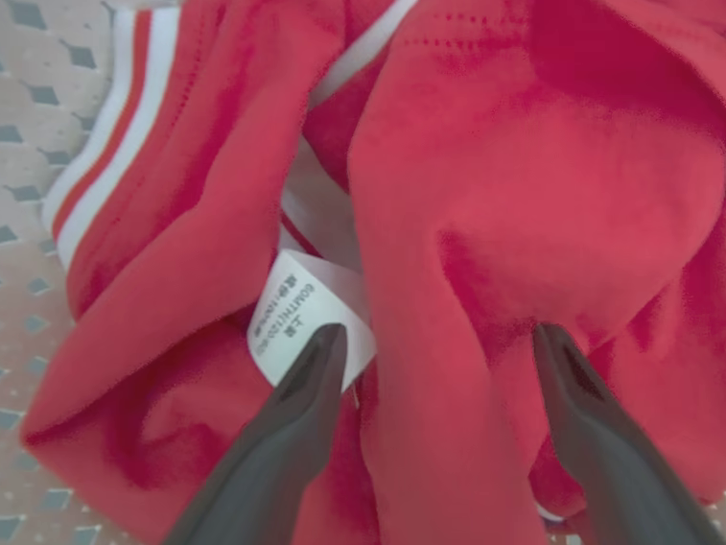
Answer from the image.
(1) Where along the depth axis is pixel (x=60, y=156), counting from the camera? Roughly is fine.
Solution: Its depth is about 16 centimetres.
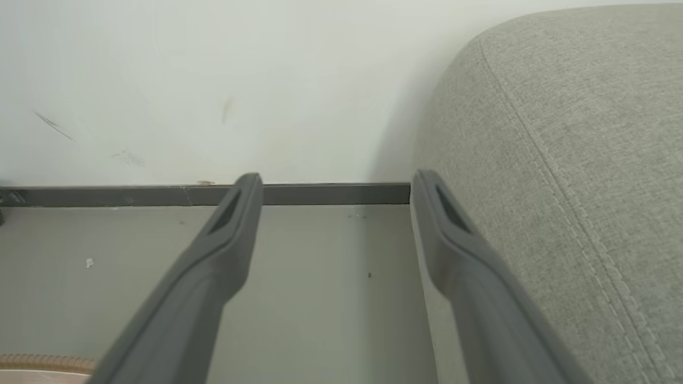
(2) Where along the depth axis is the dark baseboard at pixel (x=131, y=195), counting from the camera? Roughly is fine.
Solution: Its depth is about 58 centimetres.
